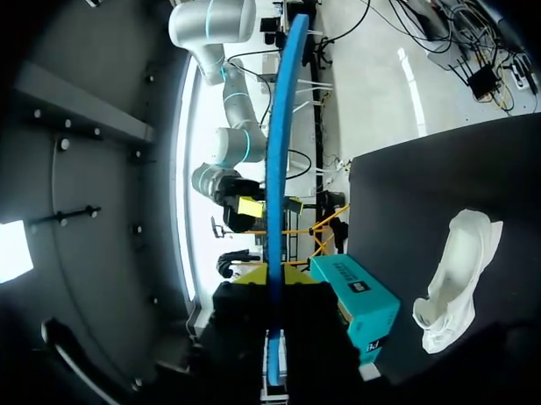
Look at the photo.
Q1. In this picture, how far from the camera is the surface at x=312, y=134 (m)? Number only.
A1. 3.229

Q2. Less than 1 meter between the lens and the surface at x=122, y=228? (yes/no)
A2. No

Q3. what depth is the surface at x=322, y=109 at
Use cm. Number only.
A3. 304.8

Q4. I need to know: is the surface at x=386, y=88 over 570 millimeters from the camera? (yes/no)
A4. Yes

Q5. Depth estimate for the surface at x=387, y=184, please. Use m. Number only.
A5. 0.458

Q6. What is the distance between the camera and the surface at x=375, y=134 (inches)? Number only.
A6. 61.8

